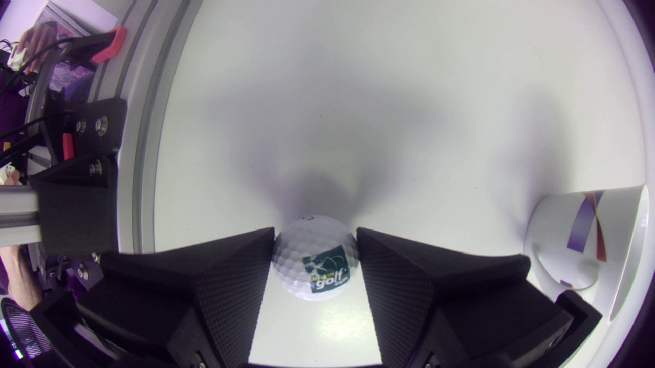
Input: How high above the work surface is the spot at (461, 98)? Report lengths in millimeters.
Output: 0 mm
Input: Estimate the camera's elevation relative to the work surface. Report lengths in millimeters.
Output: 134 mm
